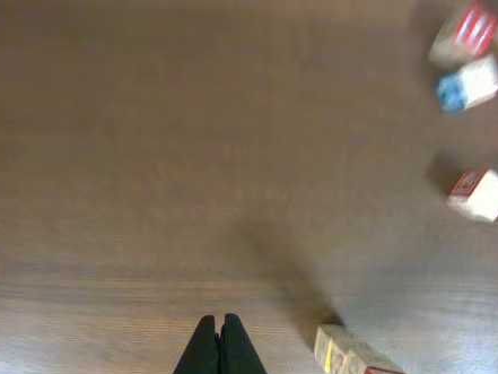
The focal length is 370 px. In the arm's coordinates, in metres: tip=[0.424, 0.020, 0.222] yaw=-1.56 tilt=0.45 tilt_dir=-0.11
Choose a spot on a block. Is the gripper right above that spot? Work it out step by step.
Block: at (482, 192)
Where the gripper would land: (208, 239)
Gap right in the picture ~ 0.232 m
Gap up in the picture ~ 0.042 m
Picture right, in the arm's axes = (cos(yaw), sin(yaw)) = (cos(-1.56), sin(-1.56)) = (0.011, -1.000)
Picture up, in the arm's axes = (-sin(yaw), cos(yaw)) = (1.000, 0.011)
Move = gap right * picture right + gap up * picture up = 0.232 * (0.011, -1.000) + 0.042 * (1.000, 0.011) = (0.045, -0.232) m
New position = tip + move = (0.424, 0.020) + (0.045, -0.232) = (0.469, -0.212) m
Length of the move = sqrt(0.045**2 + (-0.232)**2) = 0.236 m
Lined up (within 0.02 m)? 0.236 >= 0.02, so no
